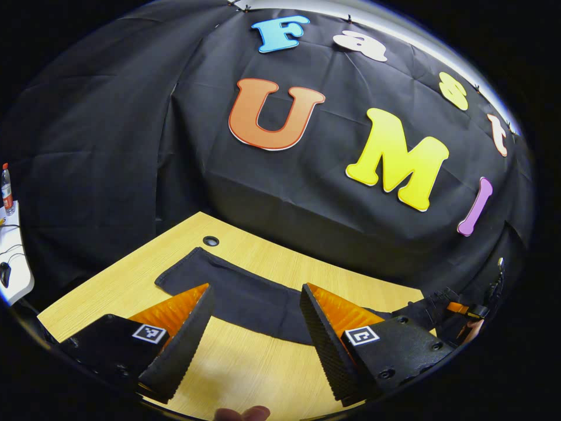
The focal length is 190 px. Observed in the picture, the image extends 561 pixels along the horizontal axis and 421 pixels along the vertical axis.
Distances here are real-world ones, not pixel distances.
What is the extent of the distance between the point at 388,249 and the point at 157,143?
1.03m

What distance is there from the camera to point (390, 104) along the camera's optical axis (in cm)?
45.8

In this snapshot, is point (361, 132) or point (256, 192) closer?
point (361, 132)

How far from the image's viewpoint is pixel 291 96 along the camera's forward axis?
534 mm

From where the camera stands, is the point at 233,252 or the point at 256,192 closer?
the point at 233,252

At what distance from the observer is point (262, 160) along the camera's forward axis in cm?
61.8

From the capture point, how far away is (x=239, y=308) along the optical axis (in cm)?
34.6

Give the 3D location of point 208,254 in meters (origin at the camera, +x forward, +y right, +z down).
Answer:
(0.484, -0.199, 0.141)

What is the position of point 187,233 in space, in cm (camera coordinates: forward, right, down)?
(55.0, -30.2, 8.5)

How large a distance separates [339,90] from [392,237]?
0.62m

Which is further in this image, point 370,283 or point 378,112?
point 370,283

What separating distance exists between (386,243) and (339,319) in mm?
649

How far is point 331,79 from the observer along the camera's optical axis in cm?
48.4

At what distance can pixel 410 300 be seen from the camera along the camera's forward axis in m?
0.56

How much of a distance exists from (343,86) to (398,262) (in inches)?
30.60

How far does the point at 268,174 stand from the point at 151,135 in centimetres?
50.1

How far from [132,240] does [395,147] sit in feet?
3.73

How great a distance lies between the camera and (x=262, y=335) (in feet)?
0.98

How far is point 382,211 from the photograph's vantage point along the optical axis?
1.932ft

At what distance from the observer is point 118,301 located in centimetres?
22.1

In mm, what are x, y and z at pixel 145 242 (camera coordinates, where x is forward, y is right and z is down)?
(705, -635, 170)
